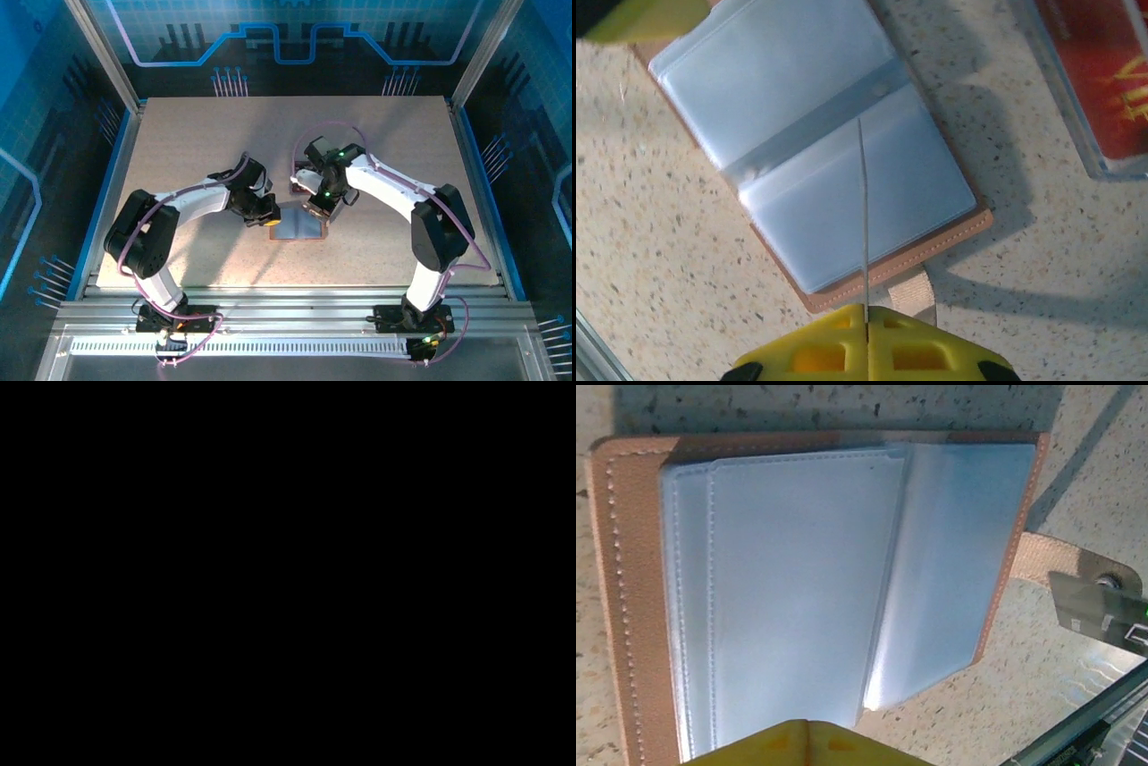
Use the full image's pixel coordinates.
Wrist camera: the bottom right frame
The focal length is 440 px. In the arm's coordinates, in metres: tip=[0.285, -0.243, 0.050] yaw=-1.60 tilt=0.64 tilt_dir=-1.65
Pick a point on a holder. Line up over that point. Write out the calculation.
Holder: at (801, 584)
Spot straight below the gripper: (740, 671)
Gap right in the picture ≈ 0.019 m
Gap up in the picture ≈ 0.021 m
Picture right, in the arm's axes = (cos(yaw), sin(yaw)) = (cos(-1.60), sin(-1.60)) = (-0.029, -1.000)
Picture up, in the arm's axes = (-sin(yaw), cos(yaw)) = (1.000, -0.029)
Move = gap right × picture right + gap up × picture up = 0.019 × (-0.029, -1.000) + 0.021 × (1.000, -0.029) = (0.020, -0.020) m
Target = tip + move = (0.285, -0.243) + (0.020, -0.020) = (0.305, -0.263) m
Length of the move = √(0.020² + (-0.020)²) = 0.028 m
Lined up already (within 0.02 m)? 0.028 ≥ 0.02, so no
